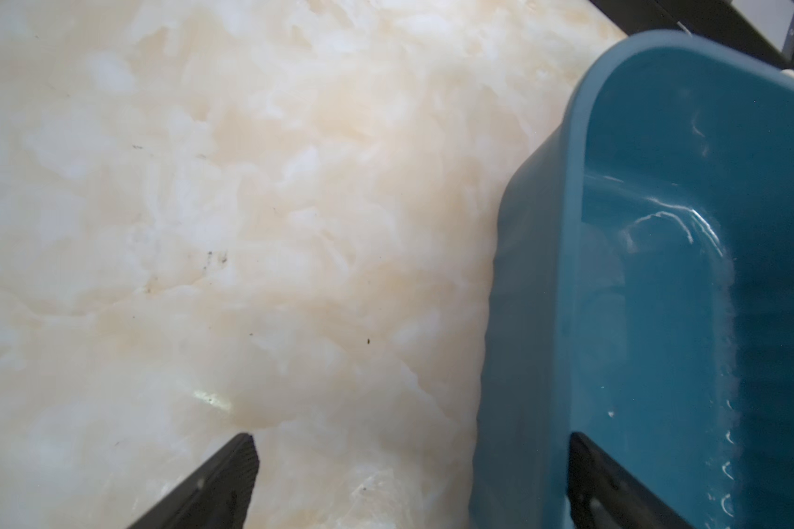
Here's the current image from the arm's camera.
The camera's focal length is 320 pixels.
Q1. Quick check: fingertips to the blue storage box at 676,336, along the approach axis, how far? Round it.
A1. 7 centimeters.

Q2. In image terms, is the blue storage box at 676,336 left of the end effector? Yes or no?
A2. No.

